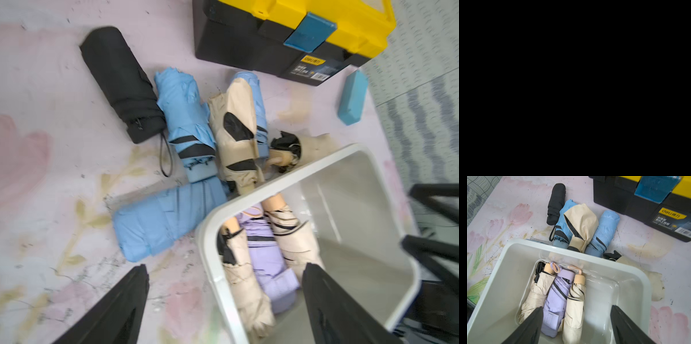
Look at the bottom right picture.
Are my fingertips within 2.4 inches of the beige umbrella at [574, 306]?
a: Yes
b: No
-> b
